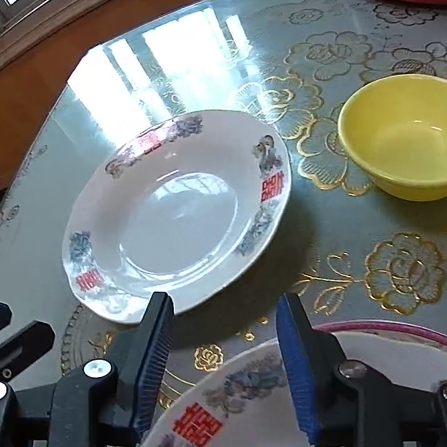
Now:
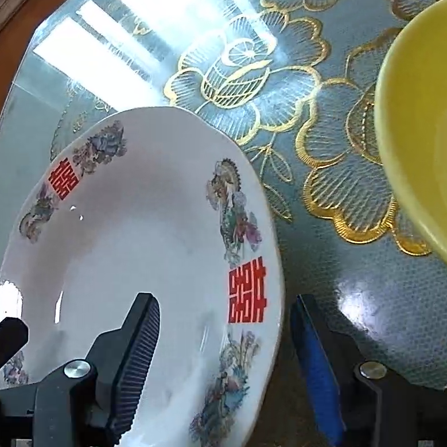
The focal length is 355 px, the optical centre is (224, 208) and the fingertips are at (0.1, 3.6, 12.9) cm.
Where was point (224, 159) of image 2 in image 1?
[266, 135]
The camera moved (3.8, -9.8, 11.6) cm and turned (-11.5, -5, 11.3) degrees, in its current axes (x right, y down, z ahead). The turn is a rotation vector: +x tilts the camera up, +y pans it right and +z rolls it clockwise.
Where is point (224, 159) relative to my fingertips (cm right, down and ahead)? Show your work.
In image 1: (266, 135)
Lens distortion: small
With the camera's turn undone = (266, 135) rotated by (11.5, 5, -11.3) degrees = (278, 45)
Shift in y = 45 - 159 = -114 px
Pixels from centre = 45 - 208 = -163 px
Depth = (focal length × move down - pixels from centre × move ahead) / shift = (355 × (-9.8) - (-163) × 11.6) / (-114) = (-3479 - (-1890.8)) / (-114) = -1588.2 / (-114) = 13.9 cm
Right of the camera = (x - centre x) × depth / focal length = (224 - 224) × 13.9 / 355 = 0.0 cm
Down from the camera = (y - centre y) × depth / focal length = (159 - 208) × 13.9 / 355 = -1.9 cm
From the fingertips = (right, down, depth) - fingertips = (0.0, -1.9, 13.9) - (0.1, 3.6, 12.9) = (-0.1, -5.5, 1.0) cm
Would the fingertips close on that exact spot? no
